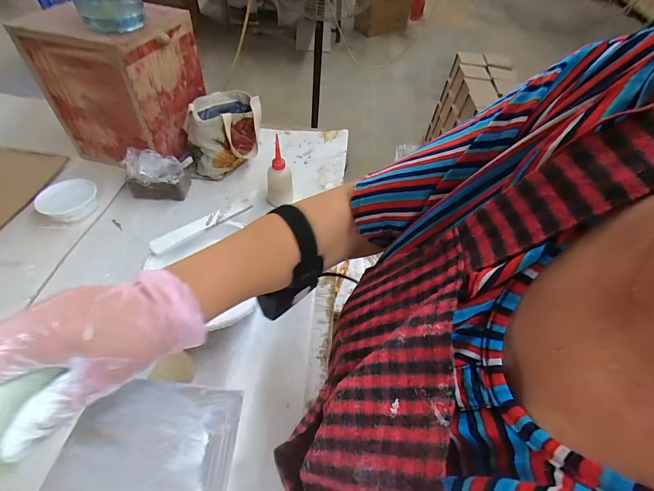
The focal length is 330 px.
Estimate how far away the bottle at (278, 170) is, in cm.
75.4
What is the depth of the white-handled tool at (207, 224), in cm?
62.4
